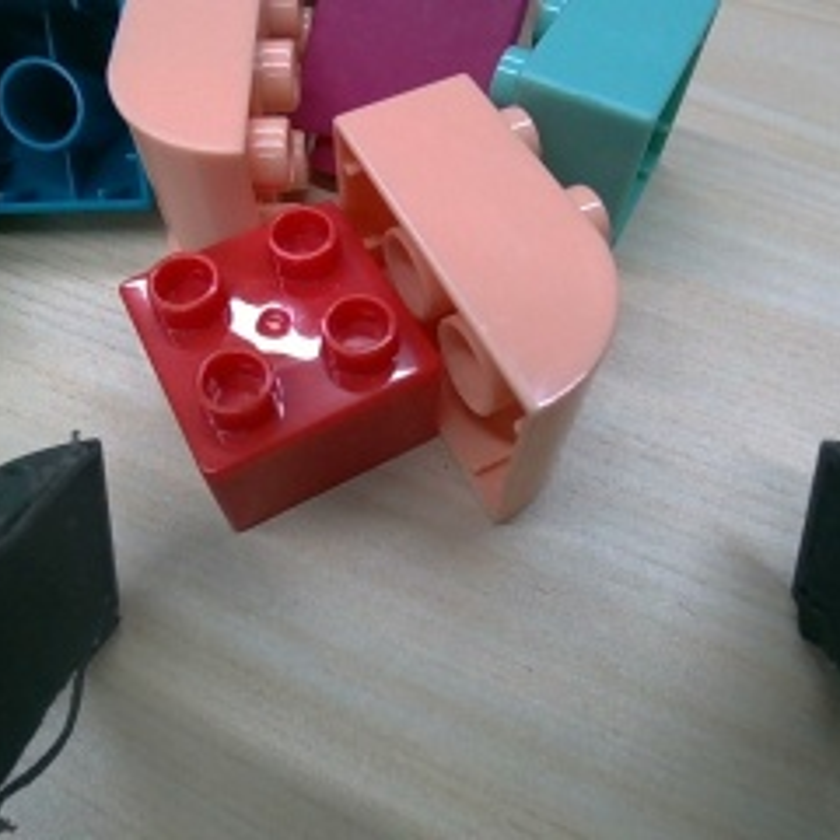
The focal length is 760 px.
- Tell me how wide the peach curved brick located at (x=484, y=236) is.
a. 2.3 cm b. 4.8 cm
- a
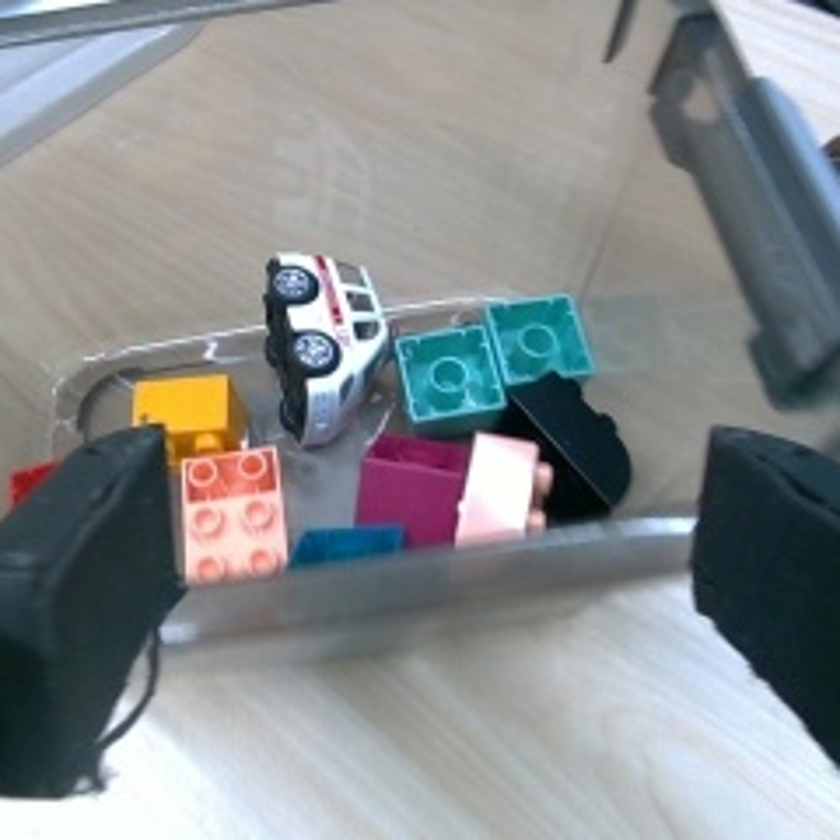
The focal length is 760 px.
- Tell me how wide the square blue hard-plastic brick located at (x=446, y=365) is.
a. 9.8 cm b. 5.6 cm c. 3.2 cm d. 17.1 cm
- c
